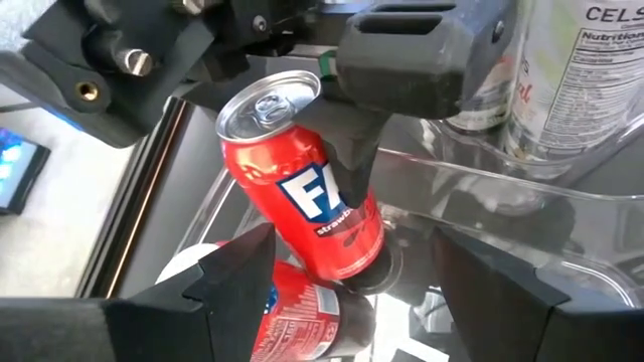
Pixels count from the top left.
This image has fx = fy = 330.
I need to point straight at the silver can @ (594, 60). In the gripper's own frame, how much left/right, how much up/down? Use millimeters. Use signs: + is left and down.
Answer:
[-101, -58]
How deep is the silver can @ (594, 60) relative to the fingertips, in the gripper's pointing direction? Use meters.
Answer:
0.046
